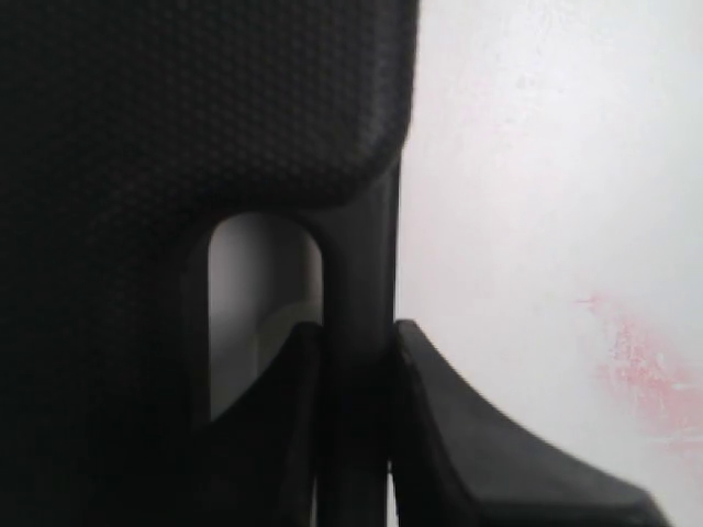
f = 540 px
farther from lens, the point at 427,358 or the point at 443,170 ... The point at 443,170
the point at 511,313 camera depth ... 14.2 cm
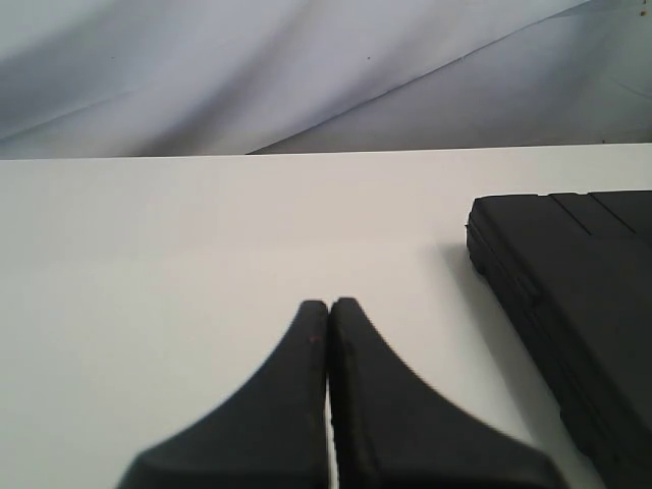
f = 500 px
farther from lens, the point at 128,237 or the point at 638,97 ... The point at 638,97
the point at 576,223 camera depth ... 42.0 cm
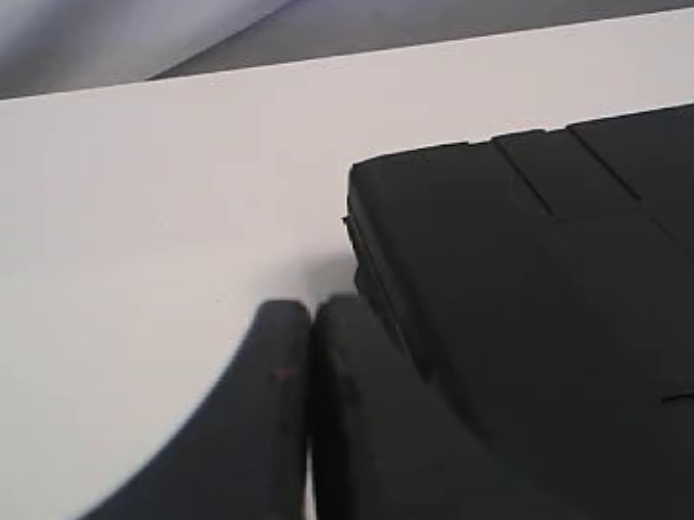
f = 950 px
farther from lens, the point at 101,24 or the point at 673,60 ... The point at 101,24
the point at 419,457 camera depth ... 8.1 cm
